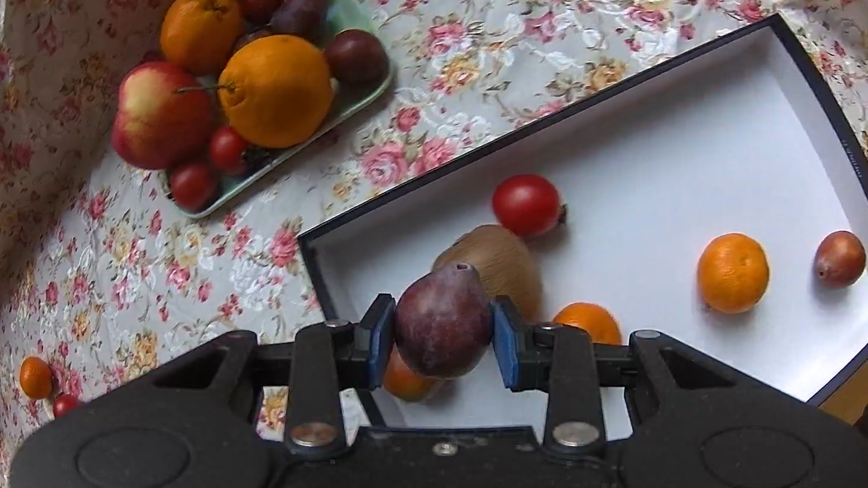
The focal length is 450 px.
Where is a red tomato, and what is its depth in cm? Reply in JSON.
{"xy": [526, 204], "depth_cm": 22.5}
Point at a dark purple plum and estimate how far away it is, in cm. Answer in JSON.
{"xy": [442, 326], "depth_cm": 12.4}
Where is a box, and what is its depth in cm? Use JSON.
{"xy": [646, 92], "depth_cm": 24.5}
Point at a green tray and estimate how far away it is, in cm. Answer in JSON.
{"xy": [352, 104], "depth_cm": 28.5}
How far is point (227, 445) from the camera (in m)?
0.049
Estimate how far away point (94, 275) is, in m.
0.290
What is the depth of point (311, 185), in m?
0.279
